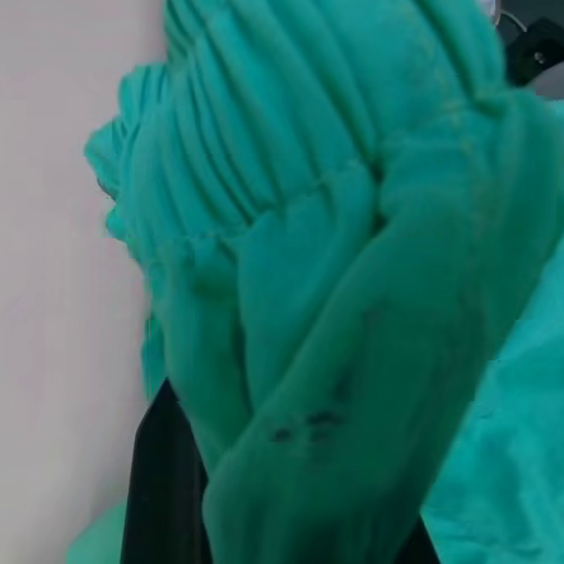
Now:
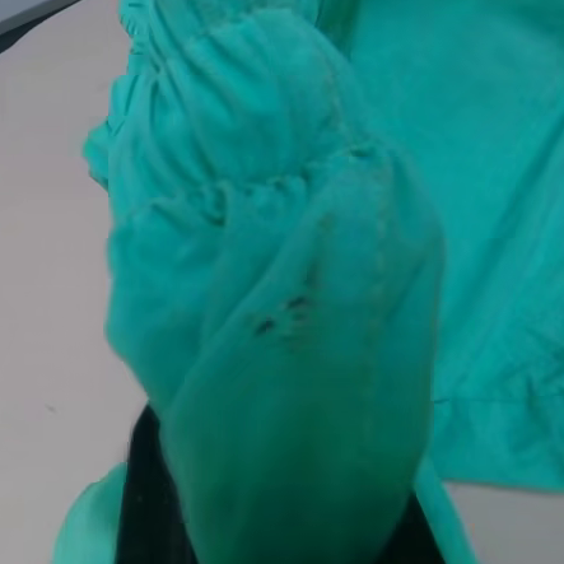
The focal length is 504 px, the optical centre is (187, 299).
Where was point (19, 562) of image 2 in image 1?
out of view
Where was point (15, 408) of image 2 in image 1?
out of view
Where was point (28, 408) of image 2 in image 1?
out of view
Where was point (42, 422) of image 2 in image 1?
out of view
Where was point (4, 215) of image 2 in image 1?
out of view
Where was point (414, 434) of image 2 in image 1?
on the gripper
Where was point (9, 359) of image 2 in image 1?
out of view
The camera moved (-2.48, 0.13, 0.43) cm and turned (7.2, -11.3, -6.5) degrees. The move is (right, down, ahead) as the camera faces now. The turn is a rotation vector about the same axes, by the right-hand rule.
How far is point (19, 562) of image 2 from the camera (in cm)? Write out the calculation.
Match in image 1: out of view, so can't triangulate
Estimated depth ≈ 22.3 cm
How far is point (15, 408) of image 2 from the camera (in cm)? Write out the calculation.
Match in image 1: out of view, so can't triangulate
Estimated depth ≈ 26.8 cm
